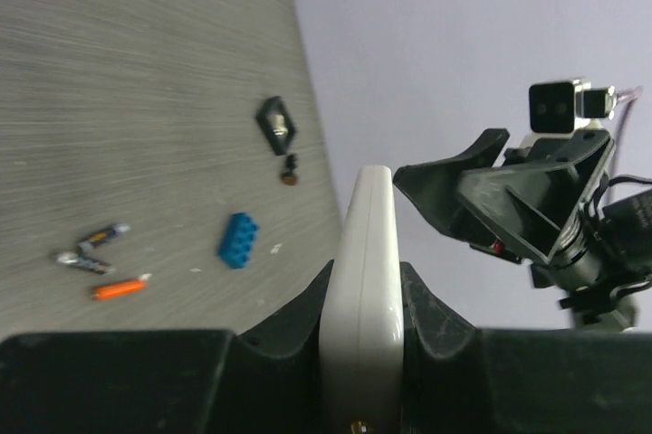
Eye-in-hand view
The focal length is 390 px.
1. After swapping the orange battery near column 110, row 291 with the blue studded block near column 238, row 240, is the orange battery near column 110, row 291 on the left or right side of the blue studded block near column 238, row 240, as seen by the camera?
right
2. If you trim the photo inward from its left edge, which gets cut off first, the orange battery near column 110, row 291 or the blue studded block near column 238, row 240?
the orange battery
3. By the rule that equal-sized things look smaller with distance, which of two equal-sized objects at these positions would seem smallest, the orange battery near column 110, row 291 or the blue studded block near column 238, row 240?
the blue studded block
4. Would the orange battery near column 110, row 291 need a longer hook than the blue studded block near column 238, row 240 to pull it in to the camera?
no
